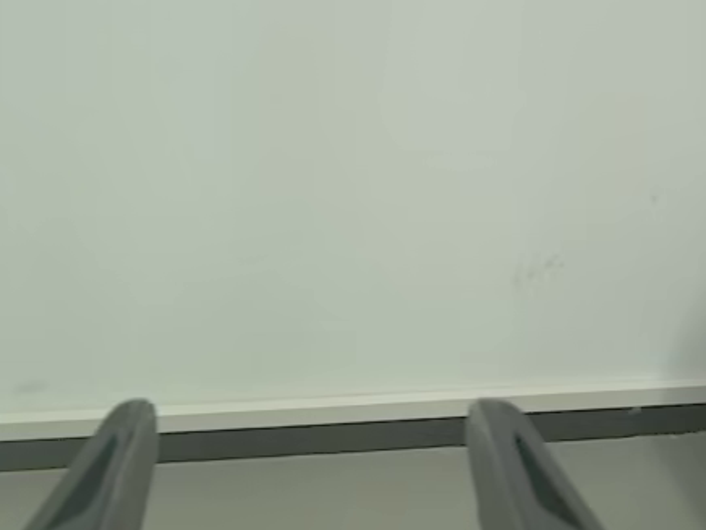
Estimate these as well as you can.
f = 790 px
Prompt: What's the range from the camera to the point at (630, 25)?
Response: 68 cm

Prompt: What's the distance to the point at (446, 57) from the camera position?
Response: 66 cm

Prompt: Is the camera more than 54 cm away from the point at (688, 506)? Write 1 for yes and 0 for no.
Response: 1

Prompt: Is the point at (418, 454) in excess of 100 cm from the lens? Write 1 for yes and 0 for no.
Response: 0

